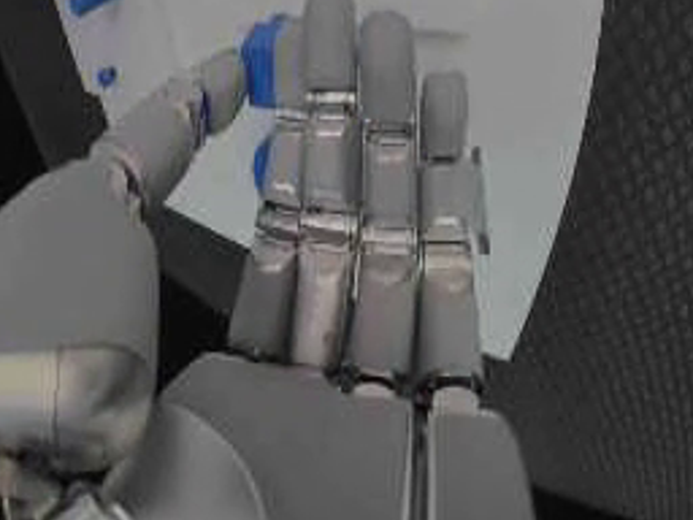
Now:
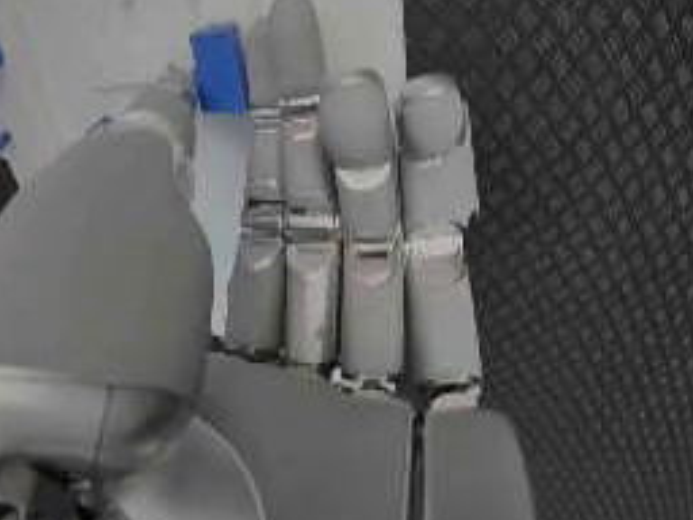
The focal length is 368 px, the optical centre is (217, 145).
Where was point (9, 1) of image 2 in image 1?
out of view
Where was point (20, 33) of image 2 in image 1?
out of view
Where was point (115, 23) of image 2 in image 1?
out of view
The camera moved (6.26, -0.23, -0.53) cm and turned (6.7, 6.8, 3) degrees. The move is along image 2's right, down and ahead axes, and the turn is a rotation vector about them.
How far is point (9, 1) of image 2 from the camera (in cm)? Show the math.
Match in image 1: out of view, so can't triangulate
Depth ≈ 22.5 cm
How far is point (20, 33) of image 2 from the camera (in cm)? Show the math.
Match in image 1: out of view, so can't triangulate
Depth ≈ 22.9 cm
